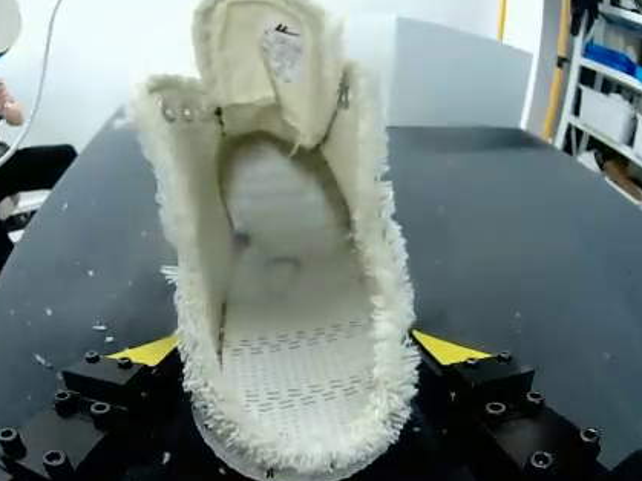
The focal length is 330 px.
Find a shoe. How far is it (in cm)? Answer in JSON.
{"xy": [325, 417], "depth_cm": 8.5}
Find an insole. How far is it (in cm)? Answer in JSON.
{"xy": [298, 317], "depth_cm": 12.3}
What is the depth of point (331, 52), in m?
0.125
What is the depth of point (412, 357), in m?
0.081
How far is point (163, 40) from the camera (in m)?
1.168
